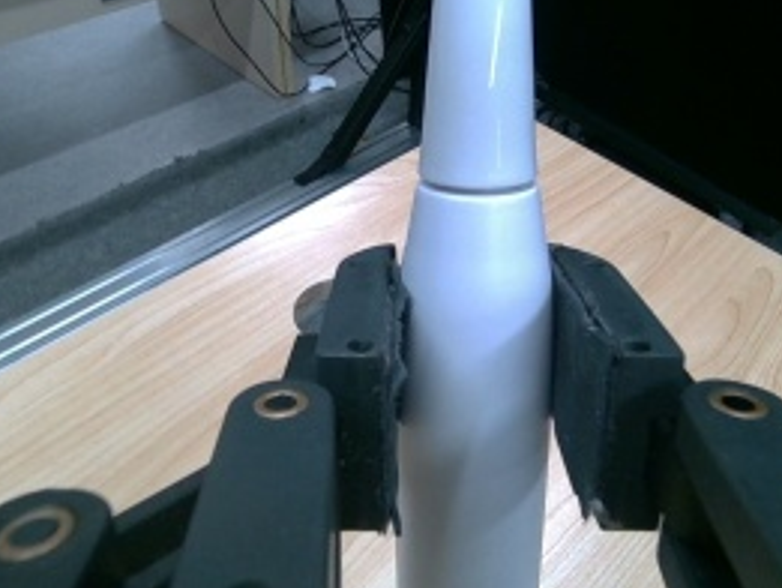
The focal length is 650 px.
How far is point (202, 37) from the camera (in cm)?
174.9
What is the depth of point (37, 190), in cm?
134.2
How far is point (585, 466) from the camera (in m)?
0.083
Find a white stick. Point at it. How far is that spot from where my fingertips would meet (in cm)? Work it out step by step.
Where the fingertips would meet: at (460, 307), depth ≈ 11.4 cm
White stick: at (477, 256), depth ≈ 9.0 cm
Ahead = object depth - fingertip depth = 9.0 - 11.4 = -2.4 cm
Right of the fingertips ≈ 0.0 cm
Down from the fingertips ≈ -0.9 cm
Straight-line distance = √(ahead² + right² + down²) = √((-2.4)² + 0.0² + (-0.9)²) = 2.6 cm
